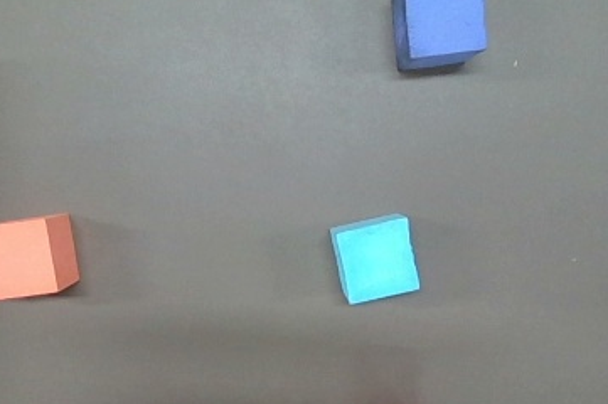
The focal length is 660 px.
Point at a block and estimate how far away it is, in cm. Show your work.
Location: (438, 9)
Edges: (394, 24), (483, 15)
Size in the image = sqrt((483 - 394)**2 + (24 - 15)**2) = 89 px
Actual size ~ 6.6 cm
Distance from the camera = focal length * actual size / size in the image = 660 * 6.6 / 89 = 48.9 cm
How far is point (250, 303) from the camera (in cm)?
60.0
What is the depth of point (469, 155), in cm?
56.6
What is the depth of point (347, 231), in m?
0.522
